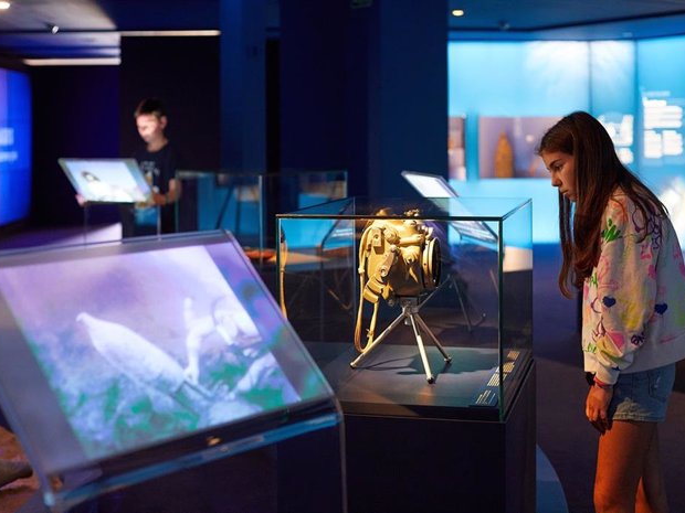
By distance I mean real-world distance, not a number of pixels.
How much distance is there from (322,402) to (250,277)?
0.28 meters

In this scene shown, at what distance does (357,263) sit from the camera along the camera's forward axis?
130 inches

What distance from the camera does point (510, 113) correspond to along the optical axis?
15.1 m

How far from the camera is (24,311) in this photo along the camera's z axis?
71.1 inches

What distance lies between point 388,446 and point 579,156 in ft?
2.88

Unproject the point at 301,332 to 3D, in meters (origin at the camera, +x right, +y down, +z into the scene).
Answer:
(-0.13, 0.24, 3.47)

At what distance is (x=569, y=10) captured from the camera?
12.2m

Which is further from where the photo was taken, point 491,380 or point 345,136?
point 345,136

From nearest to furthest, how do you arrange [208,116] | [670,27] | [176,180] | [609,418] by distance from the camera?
[609,418] → [176,180] → [670,27] → [208,116]

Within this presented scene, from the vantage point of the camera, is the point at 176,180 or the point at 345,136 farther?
the point at 345,136

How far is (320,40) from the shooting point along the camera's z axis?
30.7 ft

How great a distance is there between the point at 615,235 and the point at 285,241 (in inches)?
37.7

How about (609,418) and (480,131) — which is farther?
(480,131)

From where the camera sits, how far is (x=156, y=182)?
675 cm

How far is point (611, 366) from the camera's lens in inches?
105

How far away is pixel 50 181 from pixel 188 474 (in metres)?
18.1

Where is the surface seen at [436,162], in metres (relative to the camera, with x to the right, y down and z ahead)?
(0.74, -0.74, 8.66)

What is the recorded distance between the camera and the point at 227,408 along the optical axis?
75.3 inches

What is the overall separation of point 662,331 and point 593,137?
0.51m

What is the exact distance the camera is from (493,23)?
1348 cm

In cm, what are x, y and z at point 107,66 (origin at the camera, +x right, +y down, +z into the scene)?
(-432, -350, 2040)

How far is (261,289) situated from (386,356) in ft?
3.60

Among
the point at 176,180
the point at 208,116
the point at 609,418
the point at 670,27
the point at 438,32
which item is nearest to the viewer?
the point at 609,418
